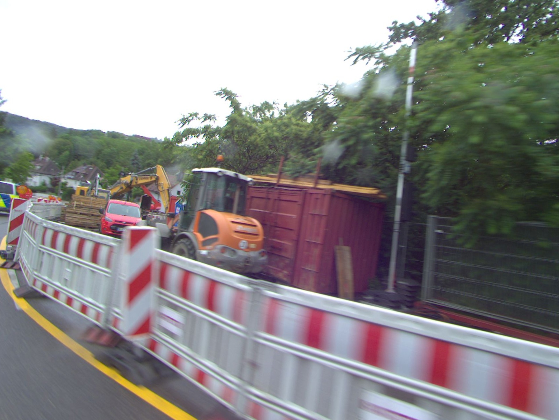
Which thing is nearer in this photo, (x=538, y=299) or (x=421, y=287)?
(x=538, y=299)

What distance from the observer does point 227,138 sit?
14.1m

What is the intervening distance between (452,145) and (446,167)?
1512 mm

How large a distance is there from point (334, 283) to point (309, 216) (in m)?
1.58

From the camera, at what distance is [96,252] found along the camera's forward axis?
4291mm

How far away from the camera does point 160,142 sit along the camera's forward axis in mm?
14692

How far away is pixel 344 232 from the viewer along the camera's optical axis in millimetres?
7950

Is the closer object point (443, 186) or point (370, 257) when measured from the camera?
point (443, 186)

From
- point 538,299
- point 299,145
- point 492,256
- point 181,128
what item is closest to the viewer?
point 538,299

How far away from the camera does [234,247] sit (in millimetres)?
7420

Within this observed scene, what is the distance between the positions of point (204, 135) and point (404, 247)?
10.1 metres

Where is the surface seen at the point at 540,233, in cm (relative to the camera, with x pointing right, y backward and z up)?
(489, -627, -43)

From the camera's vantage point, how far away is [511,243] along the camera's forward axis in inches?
281

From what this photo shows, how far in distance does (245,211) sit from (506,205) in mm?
5633

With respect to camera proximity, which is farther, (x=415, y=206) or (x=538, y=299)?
(x=415, y=206)

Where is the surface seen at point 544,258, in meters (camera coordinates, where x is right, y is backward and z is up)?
(4.93, -6.23, -0.86)

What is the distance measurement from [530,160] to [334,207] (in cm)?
373

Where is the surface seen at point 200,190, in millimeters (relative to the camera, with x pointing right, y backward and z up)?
(-1843, -8179, 437)

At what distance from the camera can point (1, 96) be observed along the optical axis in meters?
43.2

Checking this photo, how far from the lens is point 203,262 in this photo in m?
7.39

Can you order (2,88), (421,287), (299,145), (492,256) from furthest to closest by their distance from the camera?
(2,88)
(299,145)
(421,287)
(492,256)

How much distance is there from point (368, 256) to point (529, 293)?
11.1 ft

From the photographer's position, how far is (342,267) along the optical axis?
7.67 meters
